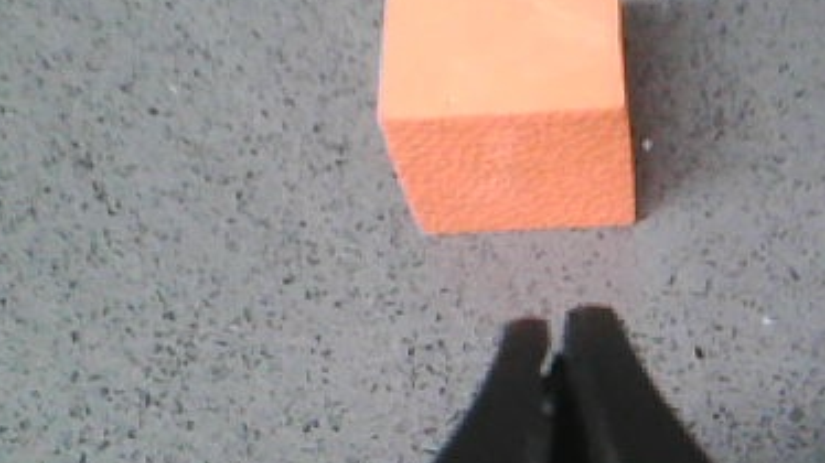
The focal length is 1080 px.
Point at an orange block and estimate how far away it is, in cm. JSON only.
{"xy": [504, 104], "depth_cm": 25.1}
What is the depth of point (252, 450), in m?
0.270
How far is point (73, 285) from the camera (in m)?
0.300
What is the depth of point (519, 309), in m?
0.286
